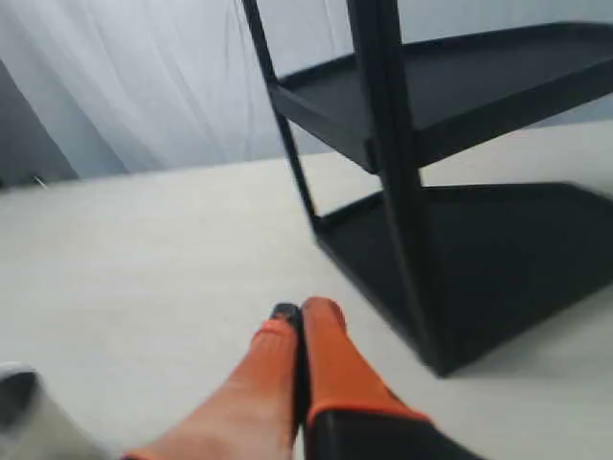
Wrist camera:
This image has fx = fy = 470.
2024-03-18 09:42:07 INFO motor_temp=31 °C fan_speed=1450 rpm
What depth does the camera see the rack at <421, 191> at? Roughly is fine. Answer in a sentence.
Seen from the camera, the rack at <421, 191> lies at a depth of 267mm.
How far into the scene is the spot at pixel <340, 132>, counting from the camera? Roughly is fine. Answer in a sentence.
The camera sees the spot at pixel <340, 132> at a depth of 292mm.
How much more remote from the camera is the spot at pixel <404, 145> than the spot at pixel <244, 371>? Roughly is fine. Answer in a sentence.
The distance from the camera to the spot at pixel <404, 145> exceeds that to the spot at pixel <244, 371> by 171mm.
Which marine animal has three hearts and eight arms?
The octopus has three hearts and eight arms.
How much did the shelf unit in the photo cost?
The photo can't tell us that.
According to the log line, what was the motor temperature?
The motor temperature was 31 °C.
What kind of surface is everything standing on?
A pale, flat surface
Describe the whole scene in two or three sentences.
A black rack with two visible shelves stands on a pale, flat surface, with light grey fabric-like material hanging behind it. Orange and black gripper fingers reach in from the bottom of the view. A blurry, light-coloured object with a dark opening is partly visible at the lower left.
